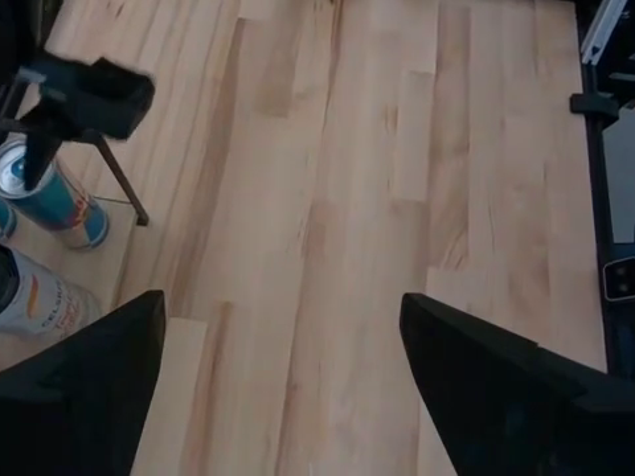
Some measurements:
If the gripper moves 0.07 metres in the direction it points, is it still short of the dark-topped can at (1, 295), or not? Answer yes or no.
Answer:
Yes.
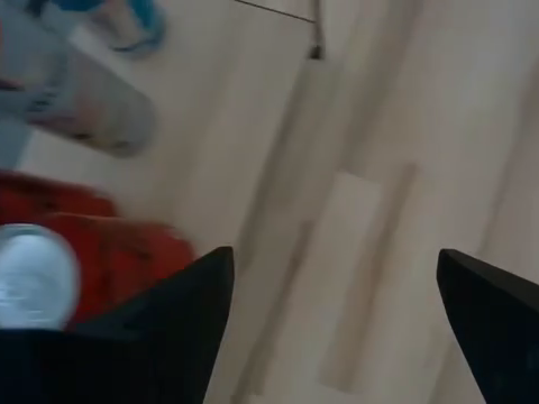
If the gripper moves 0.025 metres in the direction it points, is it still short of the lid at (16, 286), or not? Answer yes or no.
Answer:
Yes.
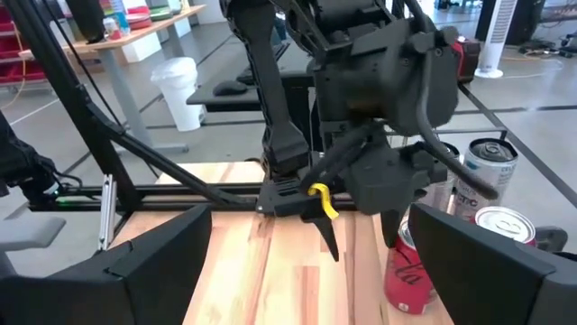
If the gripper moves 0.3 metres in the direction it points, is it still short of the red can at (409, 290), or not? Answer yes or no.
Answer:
No.
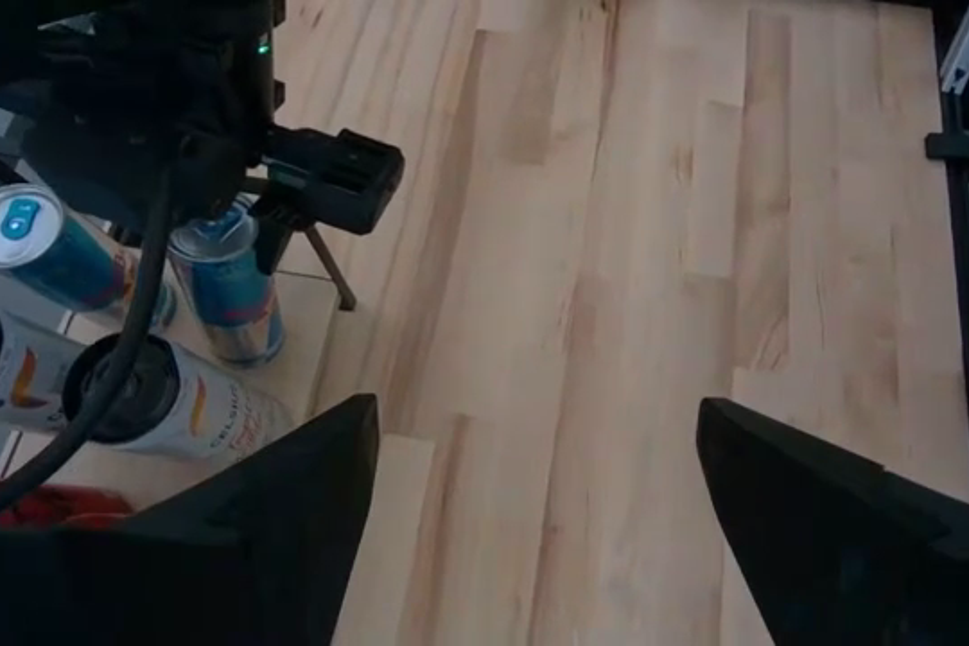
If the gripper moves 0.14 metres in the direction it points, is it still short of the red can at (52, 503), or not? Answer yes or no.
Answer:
Yes.
